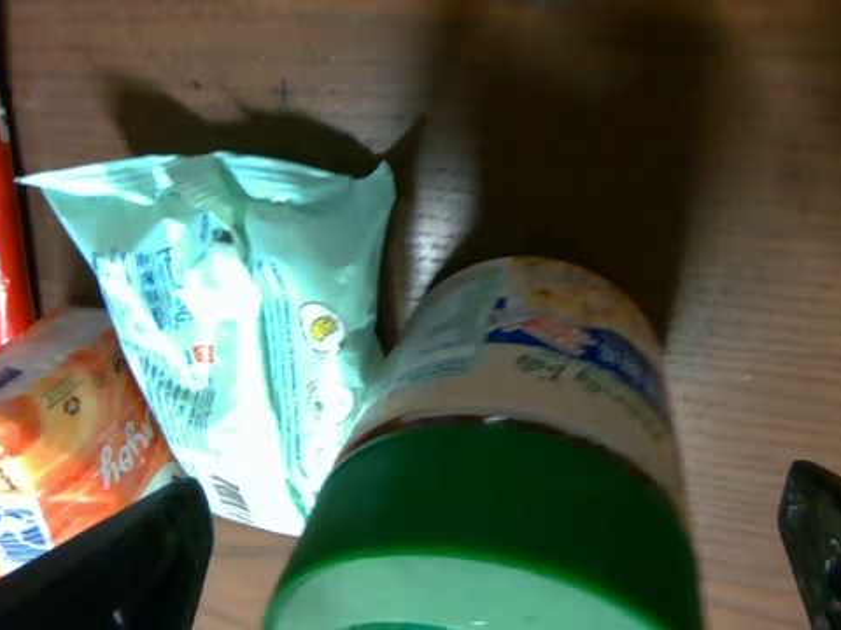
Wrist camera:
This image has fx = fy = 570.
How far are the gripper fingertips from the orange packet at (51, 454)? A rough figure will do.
That's about 5 inches.

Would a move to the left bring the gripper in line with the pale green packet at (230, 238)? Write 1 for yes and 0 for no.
1

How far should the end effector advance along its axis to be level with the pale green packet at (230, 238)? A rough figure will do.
Still 2 inches.

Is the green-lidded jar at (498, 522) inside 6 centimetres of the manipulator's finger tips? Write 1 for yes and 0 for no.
1

